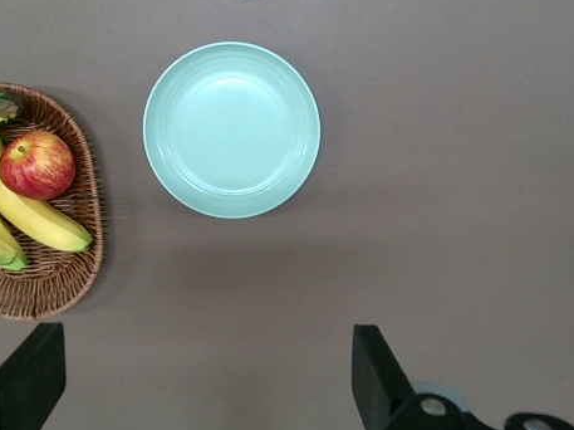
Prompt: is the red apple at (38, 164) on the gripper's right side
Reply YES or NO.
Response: NO

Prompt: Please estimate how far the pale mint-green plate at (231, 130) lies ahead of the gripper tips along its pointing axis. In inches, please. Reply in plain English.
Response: The remaining forward travel before the fingers are even with the pale mint-green plate at (231, 130) is 15.9 inches.

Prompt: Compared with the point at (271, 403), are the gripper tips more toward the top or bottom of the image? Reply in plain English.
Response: The gripper tips are closer to the top edge than the point at (271, 403).

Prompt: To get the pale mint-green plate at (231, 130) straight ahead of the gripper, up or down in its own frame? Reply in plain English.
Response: For pointing at the pale mint-green plate at (231, 130), the required vertical shift in gripper coordinates is up.

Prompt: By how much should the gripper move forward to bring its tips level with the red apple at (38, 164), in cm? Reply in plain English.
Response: Looking down the gripper's axis, the fingertips are behind the red apple at (38, 164) by 36.0 centimetres.

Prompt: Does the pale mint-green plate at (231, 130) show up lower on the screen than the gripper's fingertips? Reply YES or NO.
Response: NO.

